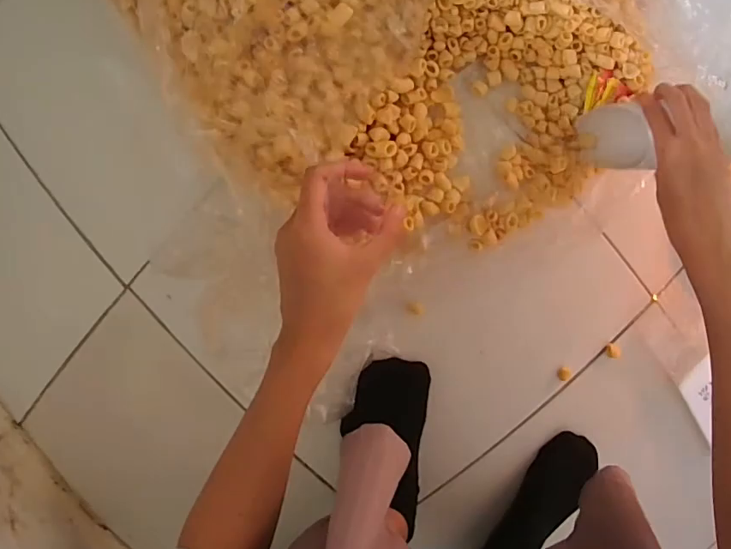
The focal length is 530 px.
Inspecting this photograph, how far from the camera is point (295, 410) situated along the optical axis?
0.340 metres

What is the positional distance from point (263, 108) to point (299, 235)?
0.424 ft

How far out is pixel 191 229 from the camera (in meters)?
0.412

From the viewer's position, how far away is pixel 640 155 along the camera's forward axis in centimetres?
40.8

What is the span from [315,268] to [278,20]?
0.191 m

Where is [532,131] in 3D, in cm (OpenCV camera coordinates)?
(15.8, -13.2, 46.6)

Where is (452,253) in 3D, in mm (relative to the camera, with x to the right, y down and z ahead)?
(78, -19, 470)

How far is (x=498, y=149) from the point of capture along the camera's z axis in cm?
47.7

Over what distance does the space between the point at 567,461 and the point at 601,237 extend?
24.5 cm

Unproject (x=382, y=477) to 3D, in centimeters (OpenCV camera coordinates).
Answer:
(1.0, 11.8, 29.1)

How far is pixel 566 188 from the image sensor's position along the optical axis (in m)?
0.451

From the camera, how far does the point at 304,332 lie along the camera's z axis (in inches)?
13.42

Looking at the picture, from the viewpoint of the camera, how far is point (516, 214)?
457mm

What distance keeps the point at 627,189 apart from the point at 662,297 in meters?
0.133

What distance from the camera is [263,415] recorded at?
0.335 m

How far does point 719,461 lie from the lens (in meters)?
0.283
